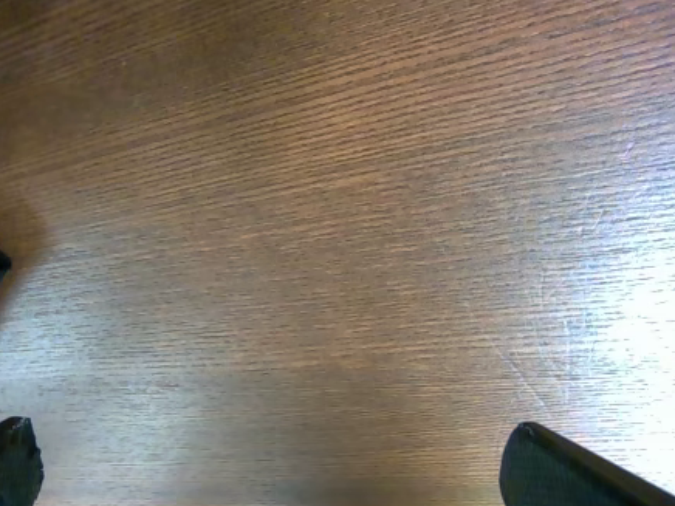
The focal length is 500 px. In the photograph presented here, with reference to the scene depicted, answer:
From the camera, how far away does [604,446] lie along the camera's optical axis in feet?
0.692

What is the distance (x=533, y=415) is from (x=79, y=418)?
227mm

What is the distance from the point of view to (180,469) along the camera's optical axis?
0.260m

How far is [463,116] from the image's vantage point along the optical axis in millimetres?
173

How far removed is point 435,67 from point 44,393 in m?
0.254

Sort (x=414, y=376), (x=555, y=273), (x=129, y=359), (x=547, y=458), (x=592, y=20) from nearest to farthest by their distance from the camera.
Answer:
(x=547, y=458)
(x=592, y=20)
(x=555, y=273)
(x=414, y=376)
(x=129, y=359)

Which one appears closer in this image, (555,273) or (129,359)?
(555,273)

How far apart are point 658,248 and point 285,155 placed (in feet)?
0.425

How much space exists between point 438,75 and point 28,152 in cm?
17.2

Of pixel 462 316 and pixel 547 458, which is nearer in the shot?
pixel 547 458

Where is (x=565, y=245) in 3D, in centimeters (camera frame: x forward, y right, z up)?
(18.4, 7.8, 0.3)

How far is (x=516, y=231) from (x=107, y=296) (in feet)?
0.582

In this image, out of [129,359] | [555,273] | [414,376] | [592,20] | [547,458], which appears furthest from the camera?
[129,359]

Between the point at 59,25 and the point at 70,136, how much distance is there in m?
0.043

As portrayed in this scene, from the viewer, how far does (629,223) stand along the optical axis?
178mm

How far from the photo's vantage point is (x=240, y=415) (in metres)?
0.238

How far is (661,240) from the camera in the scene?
0.179 metres

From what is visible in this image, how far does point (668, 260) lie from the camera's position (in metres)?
0.181

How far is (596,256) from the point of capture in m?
0.184

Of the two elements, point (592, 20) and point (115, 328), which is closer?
point (592, 20)

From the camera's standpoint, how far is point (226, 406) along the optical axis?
237mm

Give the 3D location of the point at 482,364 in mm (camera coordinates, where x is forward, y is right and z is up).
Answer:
(206, 56, -44)

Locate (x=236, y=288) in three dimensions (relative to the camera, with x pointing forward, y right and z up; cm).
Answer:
(21.2, -4.4, -1.5)
